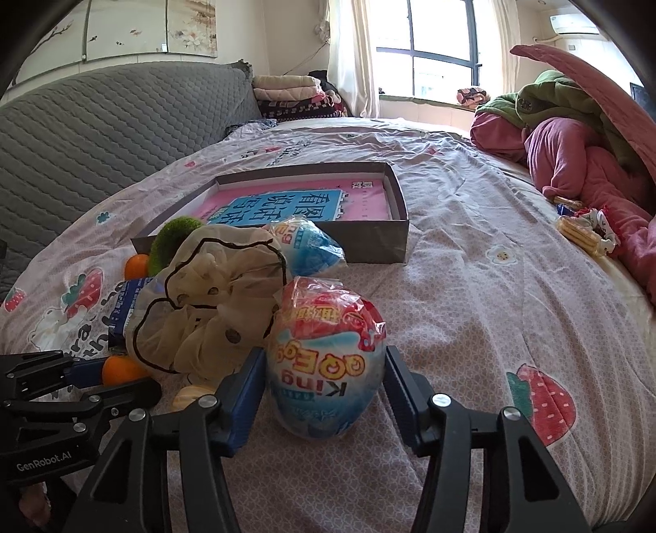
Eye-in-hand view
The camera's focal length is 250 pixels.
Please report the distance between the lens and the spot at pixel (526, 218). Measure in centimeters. 26.4 centimeters.
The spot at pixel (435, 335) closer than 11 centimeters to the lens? Nope.
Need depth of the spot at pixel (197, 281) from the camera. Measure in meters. 0.137 meters.
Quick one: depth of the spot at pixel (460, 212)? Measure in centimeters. 27.1 centimeters.
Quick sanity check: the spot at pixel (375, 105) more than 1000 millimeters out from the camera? Yep.
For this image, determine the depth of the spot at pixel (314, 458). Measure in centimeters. 9.6 centimeters.
